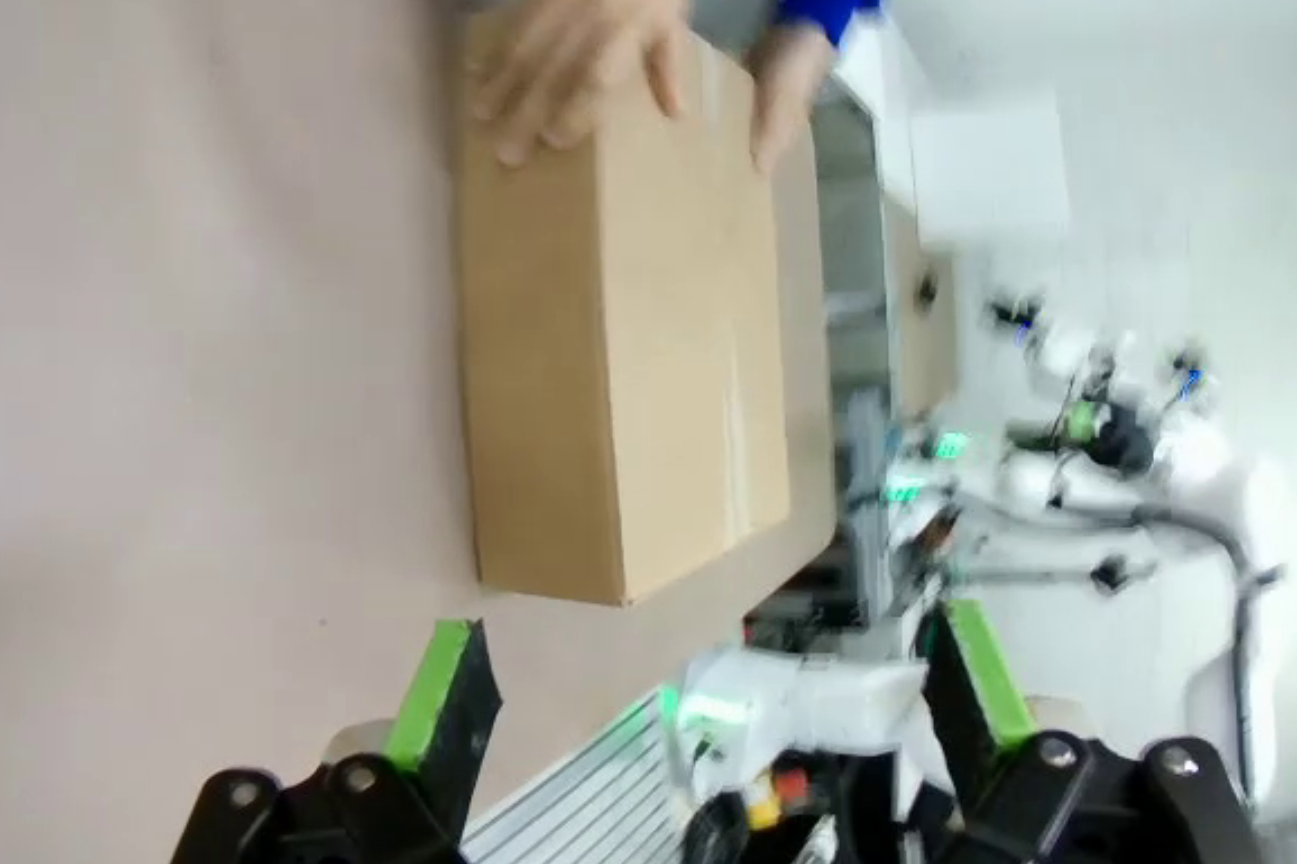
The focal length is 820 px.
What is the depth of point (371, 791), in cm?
9.2
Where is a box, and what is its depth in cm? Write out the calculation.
Location: (622, 389)
Edges: (608, 104), (634, 599)
Size in pixels = √((634 − 608)² + (599 − 104)²) = 496 px
Physical size ≈ 26.3 cm
Distance = focal length × physical size ÷ size in pixels = 820 × 26.3 ÷ 496 = 43.5 cm
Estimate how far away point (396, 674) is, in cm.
40.1
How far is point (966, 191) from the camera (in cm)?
206.5
